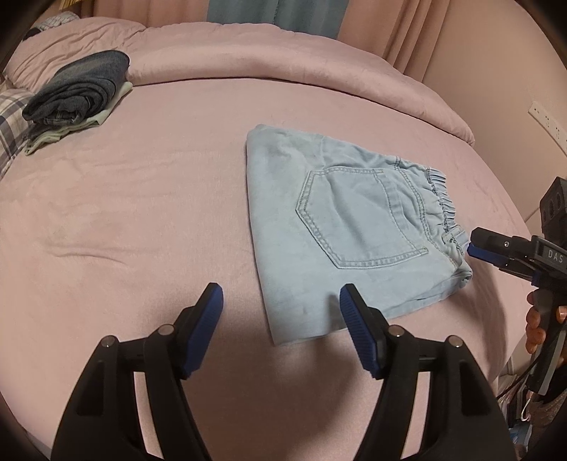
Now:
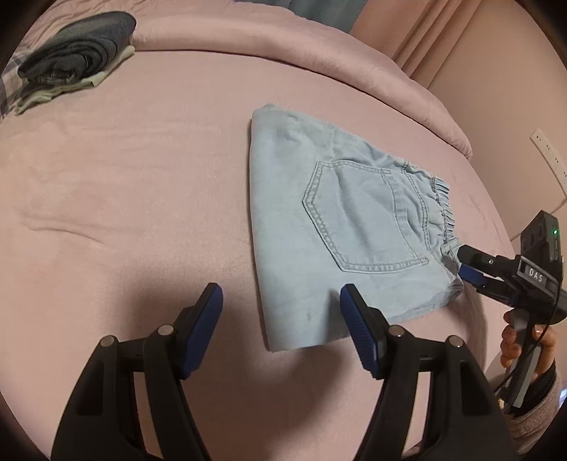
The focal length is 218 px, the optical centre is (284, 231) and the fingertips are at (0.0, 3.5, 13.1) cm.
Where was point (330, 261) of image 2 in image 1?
[326, 261]
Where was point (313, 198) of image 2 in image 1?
[305, 205]
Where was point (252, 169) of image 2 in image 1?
[249, 187]
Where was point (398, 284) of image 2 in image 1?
[395, 276]
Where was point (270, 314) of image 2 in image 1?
[271, 311]
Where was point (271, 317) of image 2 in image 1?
[272, 314]
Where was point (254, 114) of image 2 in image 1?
[248, 136]
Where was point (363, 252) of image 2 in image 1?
[359, 250]
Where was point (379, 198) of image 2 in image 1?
[372, 197]
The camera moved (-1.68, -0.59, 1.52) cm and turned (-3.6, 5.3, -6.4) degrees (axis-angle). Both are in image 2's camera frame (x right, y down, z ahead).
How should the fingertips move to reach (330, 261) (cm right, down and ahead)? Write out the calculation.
In image 1: (326, 261)
Lens distortion: small
Without the rotation = (326, 261) rotated by (3.6, -5.3, 6.4) degrees = (302, 250)
Shift in x = 302 - 330 = -28 px
Pixels from centre = 302 - 284 = 18 px
Depth = (focal length * move right - pixels from centre * move ahead) / shift = (218 * (-1.68) - 18 * 1.52) / (-28) = (-366.24 - 27.36) / (-28) = -393.6 / (-28) = 14.1 cm
Right of the camera = (x - centre x) * depth / focal length = (330 - 284) * 14.1 / 218 = 3.0 cm
Down from the camera = (y - centre y) * depth / focal length = (261 - 231) * 14.1 / 218 = 1.9 cm
From the fingertips = (right, down, depth) - fingertips = (3.0, 1.9, 14.1) - (0.0, 3.5, 13.1) = (3.0, -1.6, 1.0) cm
Between the fingers? maybe
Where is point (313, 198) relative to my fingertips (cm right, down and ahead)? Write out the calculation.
In image 1: (305, 205)
Lens distortion: small
Without the rotation = (305, 205) rotated by (3.6, -5.3, 6.4) degrees = (288, 193)
Shift in x = 288 - 313 = -25 px
Pixels from centre = 288 - 284 = 4 px
Depth = (focal length * move right - pixels from centre * move ahead) / shift = (218 * (-1.68) - 4 * 1.52) / (-25) = (-366.24 - 6.08) / (-25) = -372.32 / (-25) = 14.9 cm
Right of the camera = (x - centre x) * depth / focal length = (313 - 284) * 14.9 / 218 = 2.0 cm
Down from the camera = (y - centre y) * depth / focal length = (198 - 231) * 14.9 / 218 = -2.3 cm
From the fingertips = (right, down, depth) - fingertips = (2.0, -2.3, 14.9) - (0.0, 3.5, 13.1) = (2.0, -5.8, 1.8) cm
Between the fingers? no
